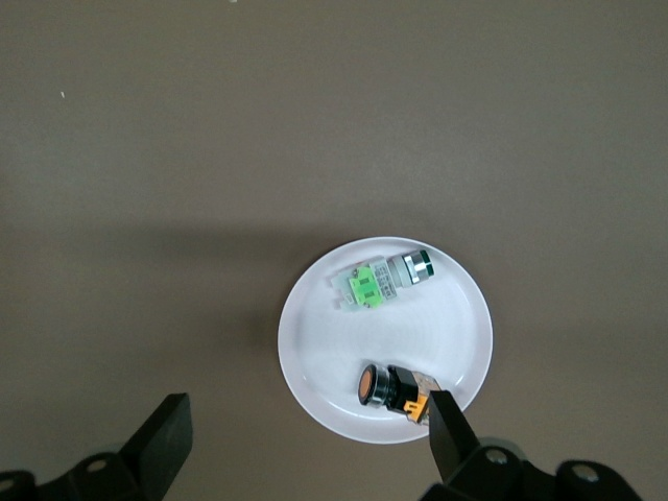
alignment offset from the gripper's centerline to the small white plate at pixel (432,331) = right: 10 cm and down: 3 cm
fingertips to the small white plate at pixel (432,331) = 22 cm
